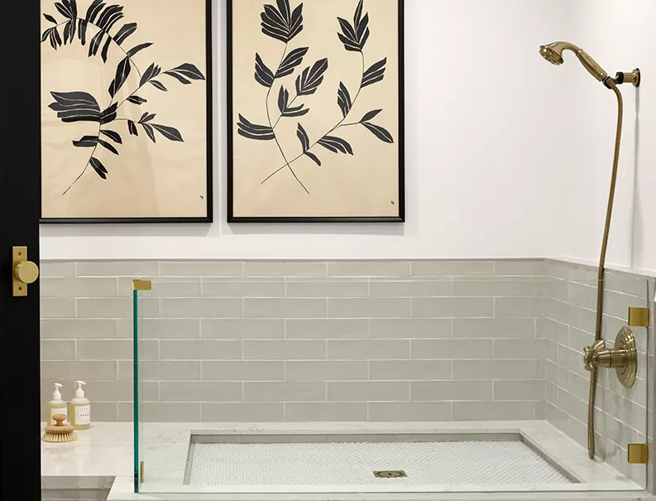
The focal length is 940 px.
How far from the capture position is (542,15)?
12.8 ft

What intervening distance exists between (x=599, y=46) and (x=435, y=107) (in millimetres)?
685

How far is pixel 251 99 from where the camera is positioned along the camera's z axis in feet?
12.5

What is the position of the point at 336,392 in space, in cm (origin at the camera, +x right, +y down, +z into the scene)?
(3, 43, 284)

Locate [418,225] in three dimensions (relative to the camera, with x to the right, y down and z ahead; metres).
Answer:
(0.37, -0.10, 3.87)

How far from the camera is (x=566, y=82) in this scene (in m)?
3.85

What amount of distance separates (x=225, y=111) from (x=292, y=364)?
4.53 ft

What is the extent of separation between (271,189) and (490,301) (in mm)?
1271

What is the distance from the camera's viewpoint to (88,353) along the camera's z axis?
12.6 ft

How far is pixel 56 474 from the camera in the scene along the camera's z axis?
9.58ft

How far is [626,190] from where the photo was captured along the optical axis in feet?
10.7

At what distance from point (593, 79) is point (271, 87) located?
4.09ft

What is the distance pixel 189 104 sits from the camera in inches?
150

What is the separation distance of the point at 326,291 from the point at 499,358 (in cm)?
56

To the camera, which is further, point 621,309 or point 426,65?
point 426,65

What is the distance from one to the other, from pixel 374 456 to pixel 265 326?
1.69ft

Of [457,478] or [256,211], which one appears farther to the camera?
[256,211]

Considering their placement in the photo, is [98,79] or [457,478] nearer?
[457,478]

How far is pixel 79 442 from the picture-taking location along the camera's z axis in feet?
11.2

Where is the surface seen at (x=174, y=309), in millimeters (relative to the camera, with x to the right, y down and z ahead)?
(-454, 174, 2768)

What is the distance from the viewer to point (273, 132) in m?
3.82
